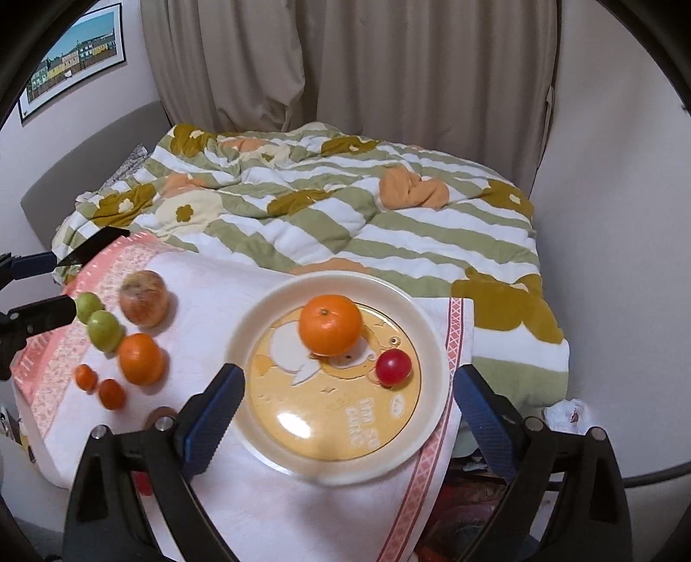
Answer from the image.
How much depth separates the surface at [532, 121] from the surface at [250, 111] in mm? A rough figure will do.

332

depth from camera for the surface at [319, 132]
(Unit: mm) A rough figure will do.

1042

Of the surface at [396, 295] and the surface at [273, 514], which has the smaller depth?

surface at [273, 514]

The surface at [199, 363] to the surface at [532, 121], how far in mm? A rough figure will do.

1361

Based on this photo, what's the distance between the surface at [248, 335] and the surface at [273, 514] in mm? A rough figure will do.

174

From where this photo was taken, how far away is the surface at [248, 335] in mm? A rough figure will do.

248

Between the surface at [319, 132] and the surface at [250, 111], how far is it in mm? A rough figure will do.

436

